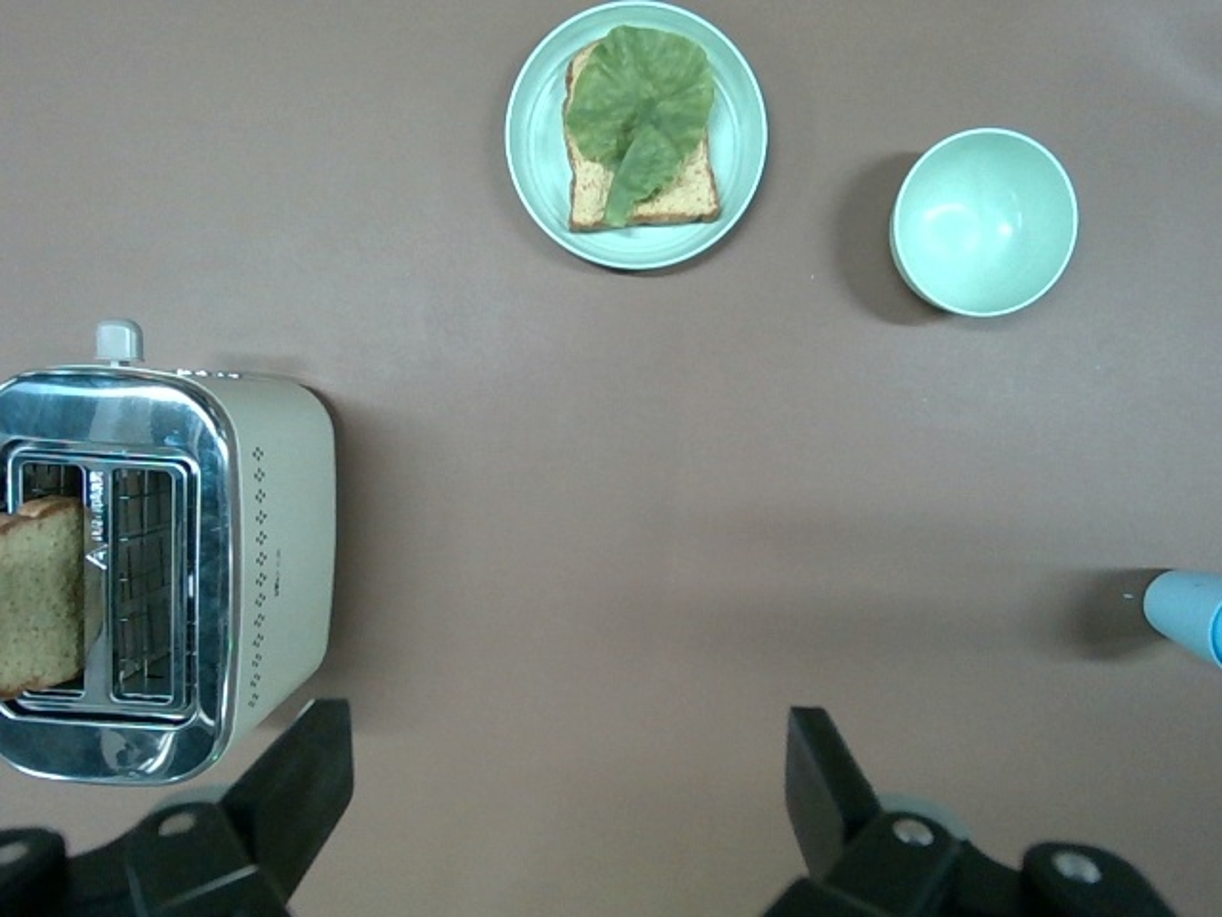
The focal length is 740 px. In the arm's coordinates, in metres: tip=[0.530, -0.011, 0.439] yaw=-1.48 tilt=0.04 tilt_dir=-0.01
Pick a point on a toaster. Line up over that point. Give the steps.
Toaster: pixel (201, 469)
Going straight down, the gripper lands at: (603, 518)
Offset right in the image: about -0.232 m
Offset up in the image: about 0.053 m
Image right, in the arm's axes = (cos(yaw), sin(yaw)) = (cos(-1.48), sin(-1.48)) = (0.091, -0.996)
Image up, in the arm's axes = (-sin(yaw), cos(yaw)) = (0.996, 0.091)
Move = offset right * image right + offset up * image up = -0.232 * (0.091, -0.996) + 0.053 * (0.996, 0.091) = (0.032, 0.236) m
Target = tip + move = (0.530, -0.011) + (0.032, 0.236) = (0.562, 0.225) m
Distance to move = sqrt(0.032^2 + 0.236^2) = 0.238 m
Already lined up (within 0.02 m)? 0.238 >= 0.02, so no
